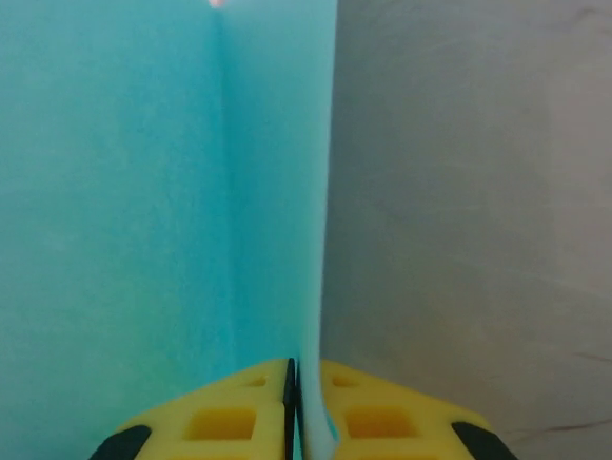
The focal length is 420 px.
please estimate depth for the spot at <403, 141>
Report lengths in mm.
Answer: 90 mm
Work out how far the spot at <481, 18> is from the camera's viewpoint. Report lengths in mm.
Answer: 77 mm
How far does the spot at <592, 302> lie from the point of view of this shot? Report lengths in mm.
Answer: 69 mm
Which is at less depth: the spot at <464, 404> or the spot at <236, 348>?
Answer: The spot at <464, 404>
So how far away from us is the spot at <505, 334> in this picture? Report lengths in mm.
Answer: 79 mm
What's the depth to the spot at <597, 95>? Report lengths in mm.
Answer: 66 mm
